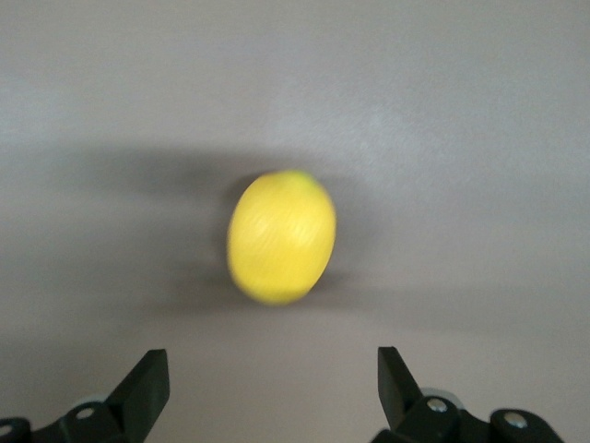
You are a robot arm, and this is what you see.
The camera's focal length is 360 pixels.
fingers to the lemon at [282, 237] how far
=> 57 millimeters
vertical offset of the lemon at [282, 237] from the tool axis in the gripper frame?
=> up: 49 millimeters
